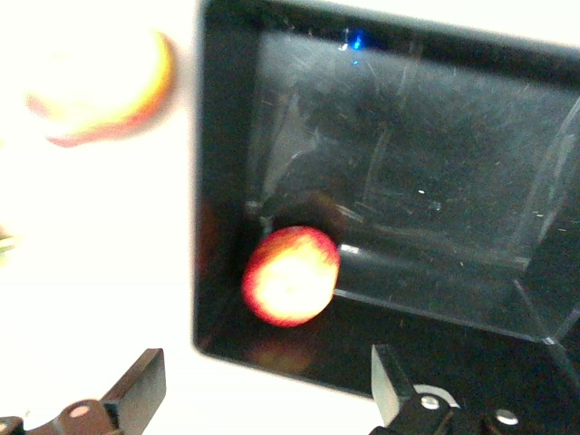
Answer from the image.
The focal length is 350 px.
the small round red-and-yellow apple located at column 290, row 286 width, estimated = 7.2 cm
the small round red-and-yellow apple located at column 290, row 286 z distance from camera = 26.6 cm
